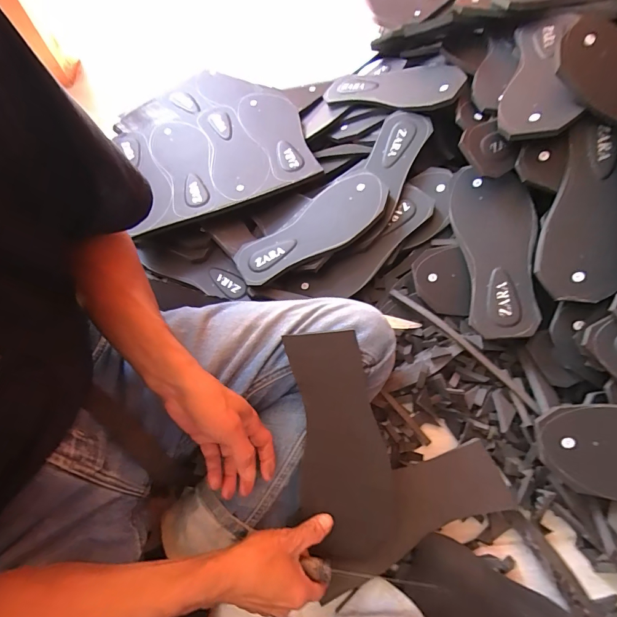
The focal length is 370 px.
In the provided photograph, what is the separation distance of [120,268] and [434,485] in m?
0.42

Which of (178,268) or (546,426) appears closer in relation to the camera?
(546,426)

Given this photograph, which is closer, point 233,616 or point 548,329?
point 233,616

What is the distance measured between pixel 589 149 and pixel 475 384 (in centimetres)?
32.4

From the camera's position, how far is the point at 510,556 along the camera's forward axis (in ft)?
1.44

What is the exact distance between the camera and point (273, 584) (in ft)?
1.11

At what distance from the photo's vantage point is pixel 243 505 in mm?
406

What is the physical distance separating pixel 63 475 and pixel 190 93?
0.72 m

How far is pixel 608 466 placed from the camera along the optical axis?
1.339 ft

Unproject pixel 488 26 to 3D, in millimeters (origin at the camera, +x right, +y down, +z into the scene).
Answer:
(286, -450, 591)

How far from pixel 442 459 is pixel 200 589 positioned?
0.973 ft

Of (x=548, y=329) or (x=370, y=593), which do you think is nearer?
(x=370, y=593)

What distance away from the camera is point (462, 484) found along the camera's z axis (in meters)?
0.43

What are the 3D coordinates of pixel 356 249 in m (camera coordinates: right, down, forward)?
(0.071, -0.089, 0.553)

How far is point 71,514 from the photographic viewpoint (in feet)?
1.15

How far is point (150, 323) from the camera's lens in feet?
1.18

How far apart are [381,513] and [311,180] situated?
48.5 centimetres

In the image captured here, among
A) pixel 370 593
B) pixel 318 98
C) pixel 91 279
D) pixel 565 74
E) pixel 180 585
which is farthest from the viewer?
pixel 318 98

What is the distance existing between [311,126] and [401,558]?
0.68 metres

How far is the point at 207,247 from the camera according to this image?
2.010ft

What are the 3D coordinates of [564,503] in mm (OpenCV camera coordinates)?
(304, 231, 443)

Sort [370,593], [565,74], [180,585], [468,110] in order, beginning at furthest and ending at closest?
[468,110], [565,74], [370,593], [180,585]

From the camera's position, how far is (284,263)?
21.60 inches
